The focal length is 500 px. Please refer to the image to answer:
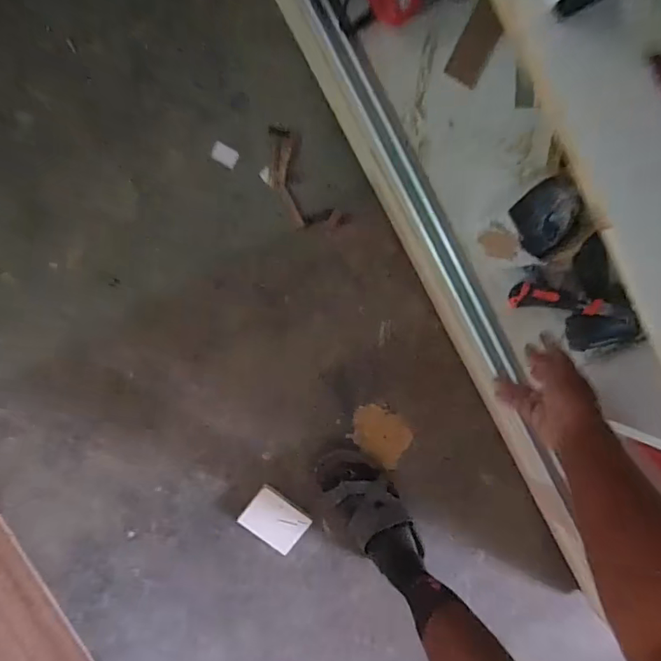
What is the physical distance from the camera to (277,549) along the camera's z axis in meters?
0.90

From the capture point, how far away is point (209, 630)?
36.85 inches

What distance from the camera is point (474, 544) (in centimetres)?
98.3

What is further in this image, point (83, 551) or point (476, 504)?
point (476, 504)

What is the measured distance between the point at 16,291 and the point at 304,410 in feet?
1.77

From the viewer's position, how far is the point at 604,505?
417 mm

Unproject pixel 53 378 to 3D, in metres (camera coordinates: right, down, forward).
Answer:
(-0.482, 0.084, 0.865)

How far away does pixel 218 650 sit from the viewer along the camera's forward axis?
0.94 meters

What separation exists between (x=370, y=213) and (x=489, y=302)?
258mm

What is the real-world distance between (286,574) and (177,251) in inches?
24.57

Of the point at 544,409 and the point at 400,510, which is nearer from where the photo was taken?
the point at 544,409

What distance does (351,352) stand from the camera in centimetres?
89.1

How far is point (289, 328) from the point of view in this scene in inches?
35.19

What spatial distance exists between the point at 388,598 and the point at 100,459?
1.973 feet

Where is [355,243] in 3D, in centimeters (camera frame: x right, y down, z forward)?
(4.3, -15.4, 87.9)

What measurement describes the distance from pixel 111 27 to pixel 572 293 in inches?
35.54

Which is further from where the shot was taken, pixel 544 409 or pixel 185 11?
pixel 185 11

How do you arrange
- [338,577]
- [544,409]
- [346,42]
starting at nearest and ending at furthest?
[544,409]
[346,42]
[338,577]

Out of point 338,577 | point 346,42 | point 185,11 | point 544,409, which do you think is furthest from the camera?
point 338,577

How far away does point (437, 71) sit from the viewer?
774 mm

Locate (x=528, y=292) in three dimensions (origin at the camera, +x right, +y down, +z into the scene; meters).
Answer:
(0.315, -0.060, 0.790)

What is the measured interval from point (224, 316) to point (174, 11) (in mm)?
535

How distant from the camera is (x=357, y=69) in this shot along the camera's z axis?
763mm
